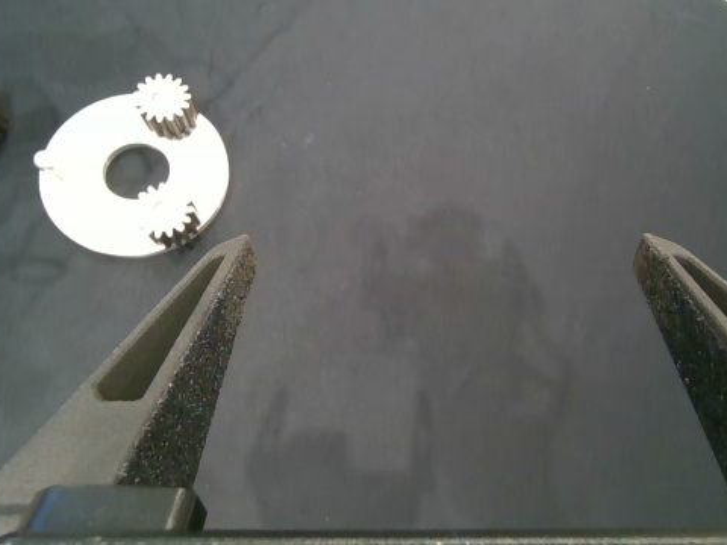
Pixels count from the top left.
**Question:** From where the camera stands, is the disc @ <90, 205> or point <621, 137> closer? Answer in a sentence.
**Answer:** The disc @ <90, 205> is in front.

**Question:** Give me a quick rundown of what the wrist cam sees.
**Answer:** A pale ring-shaped plate with two small gears on it sits at the upper left of a dark, flat surface. Two open gripper fingers come in from the left and right edges, and the space between them is empty apart from some faint shadows.

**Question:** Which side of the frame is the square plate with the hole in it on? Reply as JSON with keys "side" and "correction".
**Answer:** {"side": "left", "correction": "the plate with the hole is round, not square"}

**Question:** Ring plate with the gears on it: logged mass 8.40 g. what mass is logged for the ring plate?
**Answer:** 8.40 g

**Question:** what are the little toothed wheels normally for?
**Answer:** Transmitting rotation between meshing parts

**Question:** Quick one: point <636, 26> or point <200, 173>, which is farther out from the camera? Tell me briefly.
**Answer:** point <636, 26>

